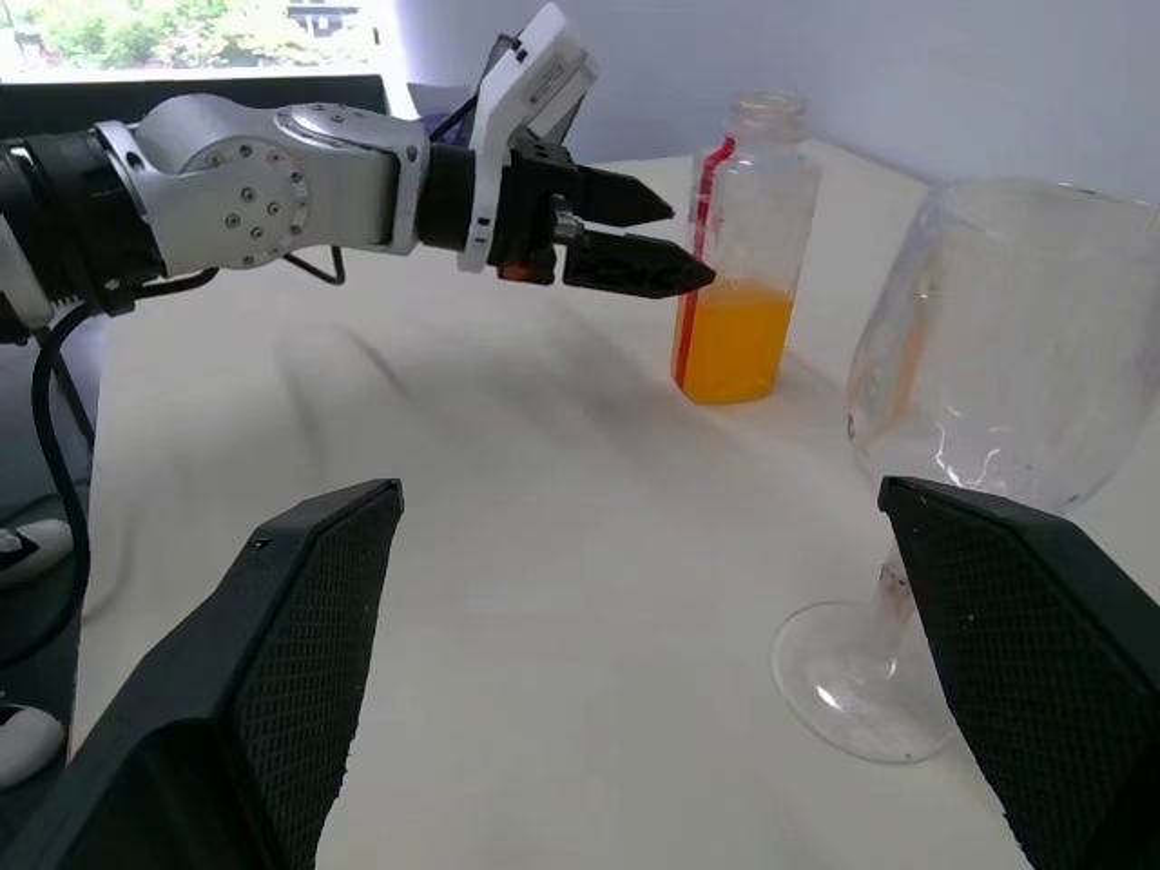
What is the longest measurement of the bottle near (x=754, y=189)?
15.2 cm
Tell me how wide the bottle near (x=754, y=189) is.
5.5 cm
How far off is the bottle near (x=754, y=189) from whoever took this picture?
31.5 cm
